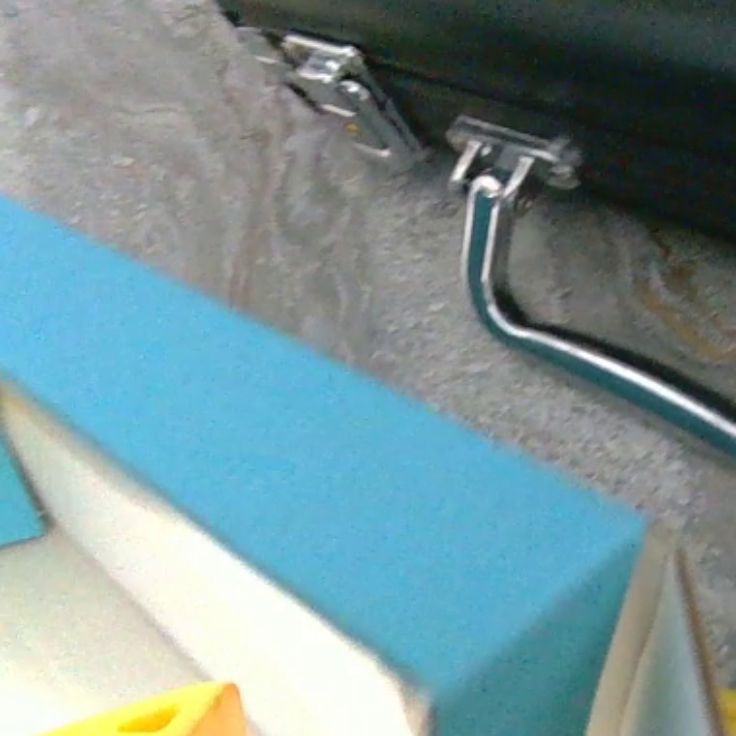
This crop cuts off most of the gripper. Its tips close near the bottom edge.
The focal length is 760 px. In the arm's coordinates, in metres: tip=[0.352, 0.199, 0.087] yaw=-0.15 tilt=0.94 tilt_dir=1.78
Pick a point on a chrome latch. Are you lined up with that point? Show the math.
Chrome latch: pixel (330, 74)
Spot straight below the gripper: (588, 728)
Error right in the picture ≈ -0.033 m
Error up in the picture ≈ 0.144 m
Picture right, in the arm's axes = (cos(yaw), sin(yaw)) = (cos(-0.15), sin(-0.15)) = (0.989, -0.149)
Picture up, in the arm's axes = (-sin(yaw), cos(yaw)) = (0.149, 0.989)
Move = error right × picture right + error up × picture up = -0.033 × (0.989, -0.149) + 0.144 × (0.149, 0.989) = (-0.011, 0.147) m
Goal = tip + move = (0.352, 0.199) + (-0.011, 0.147) = (0.341, 0.346) m
Distance to move = √((-0.011)² + 0.147²) = 0.147 m
Lined up (within 0.02 m)? 0.147 ≥ 0.02, so no
